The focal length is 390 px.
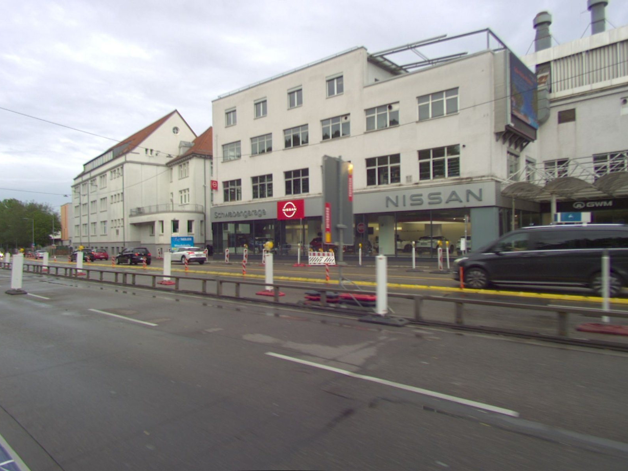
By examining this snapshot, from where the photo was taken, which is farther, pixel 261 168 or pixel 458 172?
pixel 261 168

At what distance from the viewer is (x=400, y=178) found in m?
29.8

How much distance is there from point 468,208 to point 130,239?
150 feet

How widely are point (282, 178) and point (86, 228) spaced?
51.4m

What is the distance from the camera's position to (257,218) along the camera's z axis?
37.9m

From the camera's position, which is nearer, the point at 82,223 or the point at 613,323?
the point at 613,323

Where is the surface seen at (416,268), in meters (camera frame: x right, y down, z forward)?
(6.71, 2.09, 26.40)

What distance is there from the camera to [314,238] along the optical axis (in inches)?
1564

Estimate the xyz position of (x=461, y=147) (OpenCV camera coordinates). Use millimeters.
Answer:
(10887, -6375, 30056)

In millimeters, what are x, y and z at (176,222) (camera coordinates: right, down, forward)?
(-17453, -1559, 48266)

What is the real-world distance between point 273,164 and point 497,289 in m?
27.3

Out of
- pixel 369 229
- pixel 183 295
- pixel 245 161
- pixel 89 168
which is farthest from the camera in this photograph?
pixel 89 168

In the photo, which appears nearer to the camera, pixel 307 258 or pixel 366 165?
pixel 366 165

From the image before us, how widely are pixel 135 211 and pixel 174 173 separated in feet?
25.6

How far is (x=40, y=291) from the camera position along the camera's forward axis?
13.0 m

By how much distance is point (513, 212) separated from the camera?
1095 inches

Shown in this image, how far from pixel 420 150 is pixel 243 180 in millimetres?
18036

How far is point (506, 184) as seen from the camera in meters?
27.3

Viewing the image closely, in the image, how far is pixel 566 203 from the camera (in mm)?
32746

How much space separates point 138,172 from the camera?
2173 inches

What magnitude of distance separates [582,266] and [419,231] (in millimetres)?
35054

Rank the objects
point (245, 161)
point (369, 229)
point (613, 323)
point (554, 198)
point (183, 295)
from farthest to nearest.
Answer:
point (245, 161) → point (369, 229) → point (554, 198) → point (183, 295) → point (613, 323)

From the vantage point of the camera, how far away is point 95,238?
64.9 meters
